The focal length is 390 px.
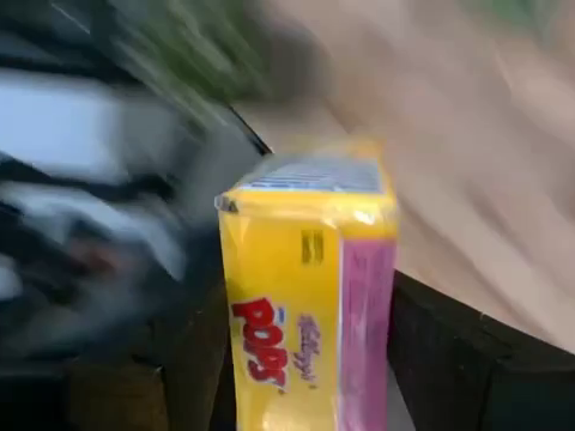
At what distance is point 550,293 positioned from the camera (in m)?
0.35

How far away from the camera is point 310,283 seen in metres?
0.09

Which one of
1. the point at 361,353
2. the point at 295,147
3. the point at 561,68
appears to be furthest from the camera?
the point at 295,147

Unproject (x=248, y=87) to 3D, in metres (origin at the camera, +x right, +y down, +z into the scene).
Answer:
(-0.050, -0.162, 0.489)

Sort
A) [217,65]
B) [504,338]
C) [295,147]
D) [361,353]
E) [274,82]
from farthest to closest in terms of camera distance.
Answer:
[295,147] > [274,82] > [217,65] > [361,353] > [504,338]

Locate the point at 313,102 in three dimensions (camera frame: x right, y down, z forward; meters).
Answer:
(0.034, -0.154, 0.527)

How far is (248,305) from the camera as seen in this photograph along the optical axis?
0.295ft

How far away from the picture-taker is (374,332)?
0.09 m

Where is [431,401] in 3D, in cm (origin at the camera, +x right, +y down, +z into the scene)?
(2.8, 3.7, 7.7)

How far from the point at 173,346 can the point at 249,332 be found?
0.03 metres

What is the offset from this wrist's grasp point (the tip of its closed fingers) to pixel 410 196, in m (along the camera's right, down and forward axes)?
(0.130, -0.039, 0.326)

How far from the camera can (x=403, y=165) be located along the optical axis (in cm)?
43.7

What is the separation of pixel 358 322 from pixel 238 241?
0.03 m

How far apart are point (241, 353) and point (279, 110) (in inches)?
20.46

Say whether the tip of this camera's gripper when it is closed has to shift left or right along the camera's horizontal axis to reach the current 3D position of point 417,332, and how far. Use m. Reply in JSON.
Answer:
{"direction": "right", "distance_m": 0.022}

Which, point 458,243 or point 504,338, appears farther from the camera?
point 458,243

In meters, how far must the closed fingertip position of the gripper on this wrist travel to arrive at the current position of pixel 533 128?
0.33

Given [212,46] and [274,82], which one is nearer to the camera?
[212,46]

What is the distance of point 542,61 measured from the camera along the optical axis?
0.34 m

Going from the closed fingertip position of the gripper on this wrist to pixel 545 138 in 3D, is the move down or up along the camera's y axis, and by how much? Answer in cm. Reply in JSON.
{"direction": "up", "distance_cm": 8.5}

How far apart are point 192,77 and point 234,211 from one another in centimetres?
39.7

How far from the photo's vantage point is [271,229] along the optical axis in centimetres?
8.8

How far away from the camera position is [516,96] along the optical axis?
1.149ft

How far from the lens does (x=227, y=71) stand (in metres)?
0.45

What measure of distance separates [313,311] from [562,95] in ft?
1.13

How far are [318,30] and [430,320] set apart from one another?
1.646 ft

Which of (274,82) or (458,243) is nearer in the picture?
(458,243)
